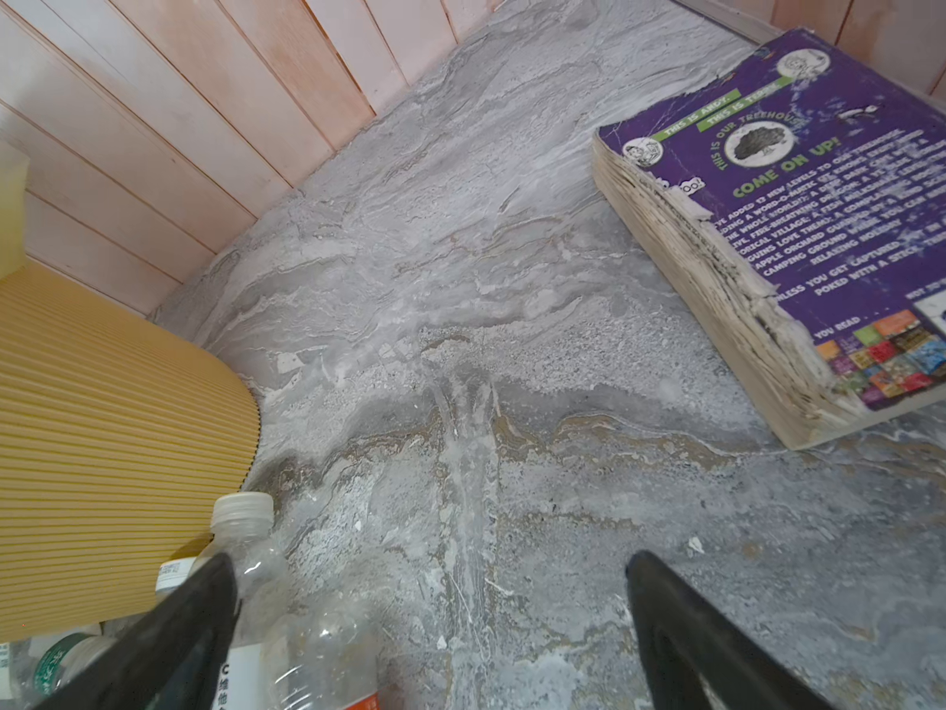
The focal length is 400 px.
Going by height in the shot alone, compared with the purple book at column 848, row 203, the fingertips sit lower.
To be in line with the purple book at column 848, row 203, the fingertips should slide 20 cm right.
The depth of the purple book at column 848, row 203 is 18 cm.
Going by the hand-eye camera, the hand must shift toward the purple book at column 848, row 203 up.
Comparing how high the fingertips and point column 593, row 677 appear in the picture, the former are higher.
